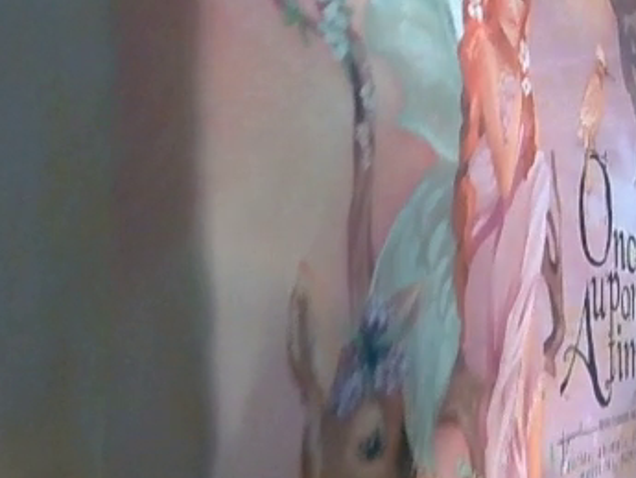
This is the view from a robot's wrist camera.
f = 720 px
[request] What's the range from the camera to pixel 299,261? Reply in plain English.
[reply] Pixel 299,261 sits 81 millimeters from the camera.
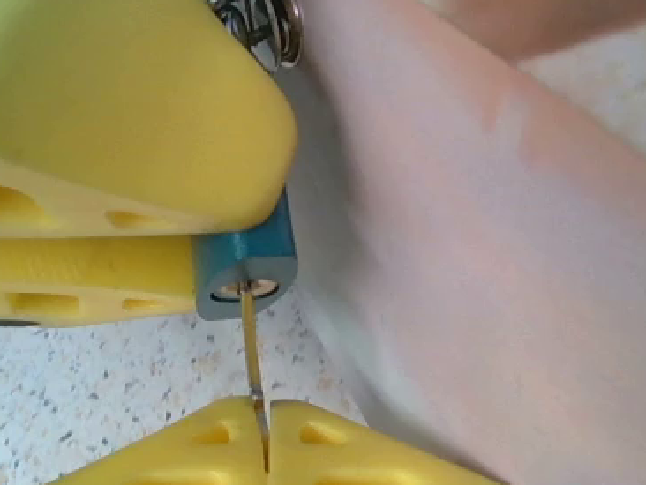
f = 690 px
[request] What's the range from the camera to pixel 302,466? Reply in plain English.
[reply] Pixel 302,466 sits 75 millimeters from the camera.
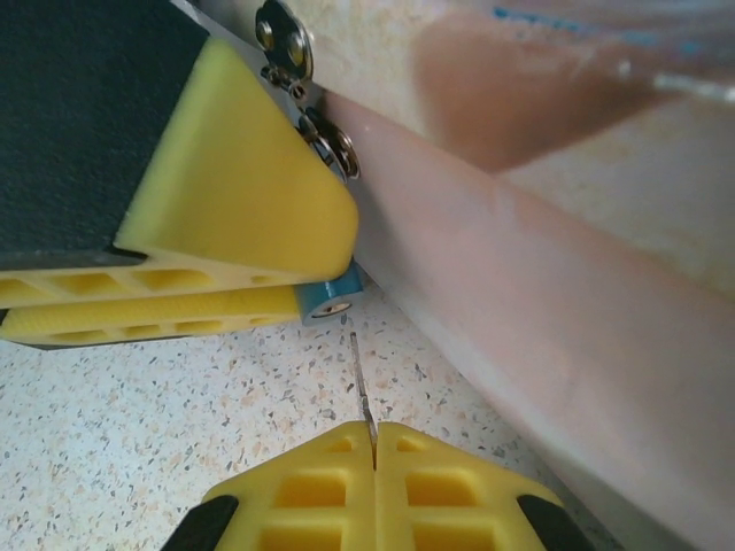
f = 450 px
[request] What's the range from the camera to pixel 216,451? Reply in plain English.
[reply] Pixel 216,451 sits 169 millimeters from the camera.
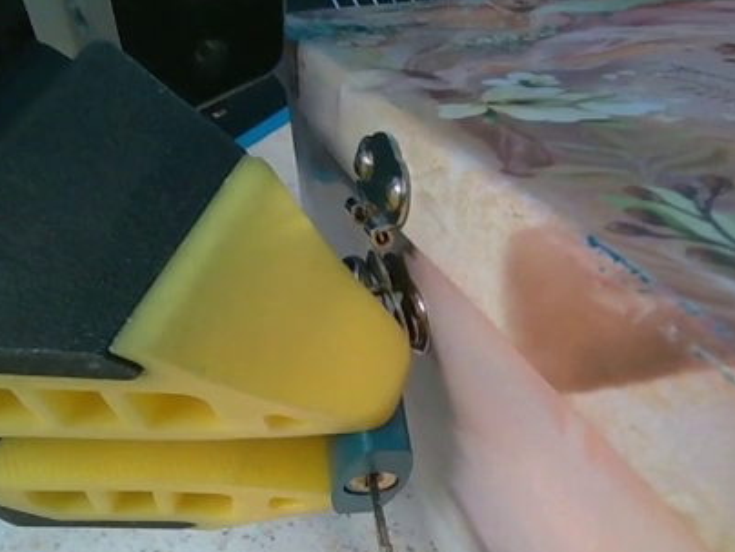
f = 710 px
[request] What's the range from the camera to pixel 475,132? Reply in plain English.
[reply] Pixel 475,132 sits 97 millimeters from the camera.
